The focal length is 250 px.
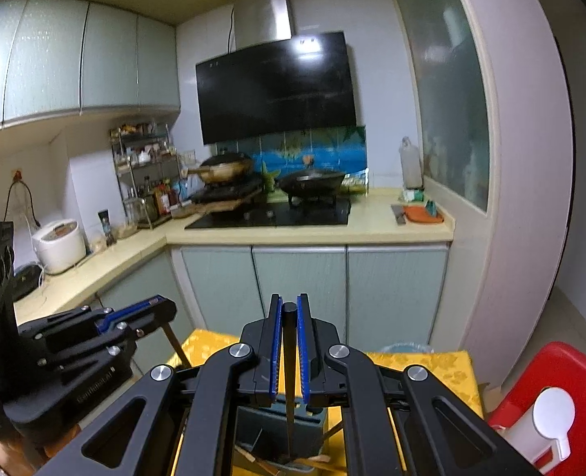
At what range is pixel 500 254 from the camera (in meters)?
0.48

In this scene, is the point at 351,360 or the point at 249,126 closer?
the point at 351,360

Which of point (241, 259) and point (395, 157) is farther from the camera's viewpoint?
point (395, 157)

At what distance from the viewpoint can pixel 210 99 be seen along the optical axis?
118.9cm

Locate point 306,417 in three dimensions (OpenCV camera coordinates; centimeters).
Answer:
(1.4, 18.3, 20.9)

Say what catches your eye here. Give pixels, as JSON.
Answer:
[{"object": "black chopstick", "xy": [288, 381]}]

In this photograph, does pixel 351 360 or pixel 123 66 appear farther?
pixel 123 66

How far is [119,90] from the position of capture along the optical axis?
34.83 inches

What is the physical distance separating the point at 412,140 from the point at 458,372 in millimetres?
1154

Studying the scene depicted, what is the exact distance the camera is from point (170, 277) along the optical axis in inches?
43.13

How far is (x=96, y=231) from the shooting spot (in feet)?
3.25

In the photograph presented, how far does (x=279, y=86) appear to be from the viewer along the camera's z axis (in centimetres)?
109.3

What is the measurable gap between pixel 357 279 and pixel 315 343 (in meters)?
0.86

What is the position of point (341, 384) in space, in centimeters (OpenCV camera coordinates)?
(1.5, 4.6, 6.9)

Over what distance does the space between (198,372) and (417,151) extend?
1256mm

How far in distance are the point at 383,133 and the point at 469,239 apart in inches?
31.22

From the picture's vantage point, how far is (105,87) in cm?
79.4

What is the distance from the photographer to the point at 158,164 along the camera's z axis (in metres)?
1.36
